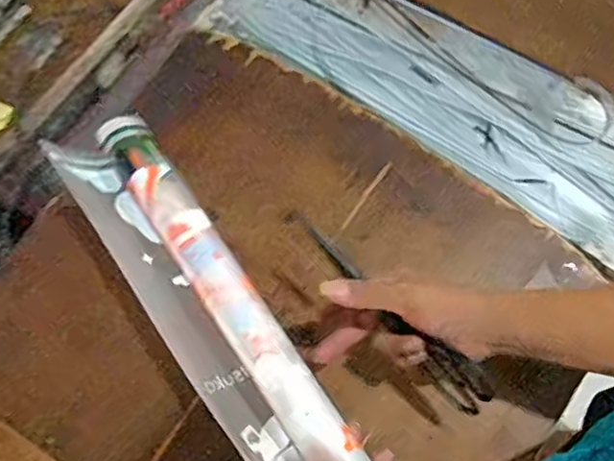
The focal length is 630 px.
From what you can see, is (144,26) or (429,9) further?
(144,26)

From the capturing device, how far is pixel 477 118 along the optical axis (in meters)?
0.730

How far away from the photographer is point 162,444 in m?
0.670

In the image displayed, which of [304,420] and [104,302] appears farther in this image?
[104,302]

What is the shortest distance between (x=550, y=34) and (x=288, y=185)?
34.2cm

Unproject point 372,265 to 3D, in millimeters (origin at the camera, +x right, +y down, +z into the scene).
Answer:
(73, 38, 678)

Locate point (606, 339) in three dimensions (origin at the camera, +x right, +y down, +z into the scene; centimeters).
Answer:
(21.2, 7.7, 41.6)

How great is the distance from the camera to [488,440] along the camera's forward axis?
2.042 ft

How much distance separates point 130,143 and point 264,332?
0.219m

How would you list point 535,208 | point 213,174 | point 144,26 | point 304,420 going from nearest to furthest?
point 304,420, point 535,208, point 213,174, point 144,26

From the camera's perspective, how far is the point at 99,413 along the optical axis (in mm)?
696

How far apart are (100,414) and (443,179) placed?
17.63 inches

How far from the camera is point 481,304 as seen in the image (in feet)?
1.512

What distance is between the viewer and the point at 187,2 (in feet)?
3.190

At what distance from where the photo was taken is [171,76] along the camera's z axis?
80.2cm

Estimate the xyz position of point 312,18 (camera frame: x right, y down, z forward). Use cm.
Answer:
(1.1, -25.8, 80.7)

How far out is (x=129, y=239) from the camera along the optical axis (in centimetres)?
57.4

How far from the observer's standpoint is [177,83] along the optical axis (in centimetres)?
80.1

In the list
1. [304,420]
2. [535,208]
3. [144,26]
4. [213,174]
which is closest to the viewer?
[304,420]

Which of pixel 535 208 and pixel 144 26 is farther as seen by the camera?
pixel 144 26

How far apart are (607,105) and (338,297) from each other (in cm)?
44.0

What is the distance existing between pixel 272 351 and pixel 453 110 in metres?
0.384

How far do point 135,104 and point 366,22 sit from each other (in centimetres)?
29.1
